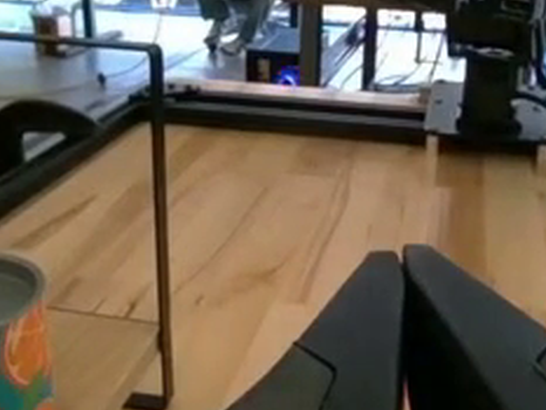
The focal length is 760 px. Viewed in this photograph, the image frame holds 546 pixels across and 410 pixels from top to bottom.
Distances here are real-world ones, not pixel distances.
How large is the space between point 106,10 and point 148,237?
397.6 centimetres

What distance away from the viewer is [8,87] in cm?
380.2

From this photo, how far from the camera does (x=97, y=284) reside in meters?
0.494

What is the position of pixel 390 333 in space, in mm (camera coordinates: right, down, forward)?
(12, 13, 77)

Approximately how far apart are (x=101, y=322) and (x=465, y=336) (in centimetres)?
31.4

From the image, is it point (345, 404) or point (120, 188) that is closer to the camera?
point (345, 404)

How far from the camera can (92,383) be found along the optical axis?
13.01 inches

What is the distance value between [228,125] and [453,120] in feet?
0.757

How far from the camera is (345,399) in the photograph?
0.064m

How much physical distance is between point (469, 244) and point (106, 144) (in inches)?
14.34

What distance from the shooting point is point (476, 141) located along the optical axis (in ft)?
2.350

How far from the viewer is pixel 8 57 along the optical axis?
4322mm

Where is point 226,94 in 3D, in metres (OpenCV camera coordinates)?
(-0.051, -0.124, 0.854)

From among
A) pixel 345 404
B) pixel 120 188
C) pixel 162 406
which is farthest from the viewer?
pixel 120 188

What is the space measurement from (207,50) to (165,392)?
11.793 ft

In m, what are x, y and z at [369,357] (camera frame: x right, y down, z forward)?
(0.009, 0.014, 0.072)

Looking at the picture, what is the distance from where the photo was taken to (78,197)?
24.31 inches

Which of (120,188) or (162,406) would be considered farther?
(120,188)

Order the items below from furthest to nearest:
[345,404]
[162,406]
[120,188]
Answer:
[120,188] → [162,406] → [345,404]

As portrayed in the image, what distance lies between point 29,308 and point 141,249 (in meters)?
0.273

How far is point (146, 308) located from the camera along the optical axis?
471 millimetres

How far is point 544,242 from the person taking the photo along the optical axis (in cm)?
55.3
